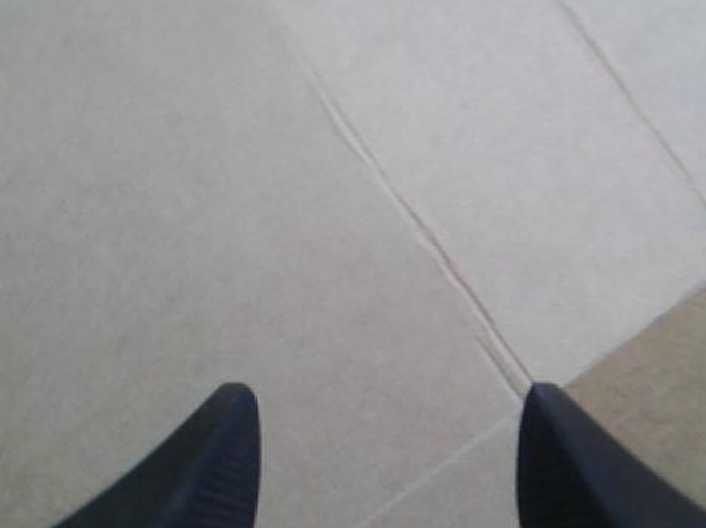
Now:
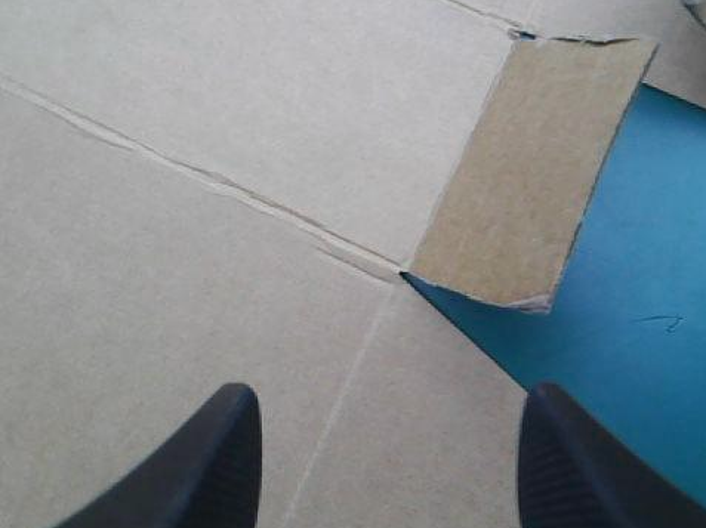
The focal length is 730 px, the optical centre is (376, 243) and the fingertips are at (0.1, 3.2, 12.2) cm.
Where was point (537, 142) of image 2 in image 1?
out of view
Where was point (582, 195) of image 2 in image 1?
out of view
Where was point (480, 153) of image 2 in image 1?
[665, 343]
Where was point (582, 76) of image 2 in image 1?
out of view
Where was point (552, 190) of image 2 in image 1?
out of view
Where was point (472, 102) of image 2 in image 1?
[672, 292]
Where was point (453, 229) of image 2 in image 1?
[615, 397]
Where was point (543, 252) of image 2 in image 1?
out of view
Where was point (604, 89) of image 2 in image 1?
out of view
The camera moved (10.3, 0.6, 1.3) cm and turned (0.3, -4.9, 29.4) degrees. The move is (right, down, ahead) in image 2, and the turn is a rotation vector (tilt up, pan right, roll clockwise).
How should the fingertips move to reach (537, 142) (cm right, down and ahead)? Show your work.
In image 1: out of view, so can't triangulate
Estimated depth ≈ 22.7 cm
Right of the camera = (x − centre x) × depth ÷ focal length = (537 − 376) × 22.7 ÷ 730 = 5.0 cm
Down from the camera = (y − centre y) × depth ÷ focal length = (142 − 243) × 22.7 ÷ 730 = -3.1 cm
From the fingertips = (right, down, depth) − fingertips = (5.0, -3.1, 22.7) − (0.1, 3.2, 12.2) = (4.9, -6.3, 10.5) cm
Is that point where the fingertips would close? no
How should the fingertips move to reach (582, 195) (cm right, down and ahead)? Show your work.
In image 1: out of view, so can't triangulate
Estimated depth ≈ 19.7 cm
Right of the camera = (x − centre x) × depth ÷ focal length = (582 − 376) × 19.7 ÷ 730 = 5.6 cm
Down from the camera = (y − centre y) × depth ÷ focal length = (195 − 243) × 19.7 ÷ 730 = -1.3 cm
From the fingertips = (right, down, depth) − fingertips = (5.6, -1.3, 19.7) − (0.1, 3.2, 12.2) = (5.5, -4.5, 7.5) cm
Is that point where the fingertips would close? no
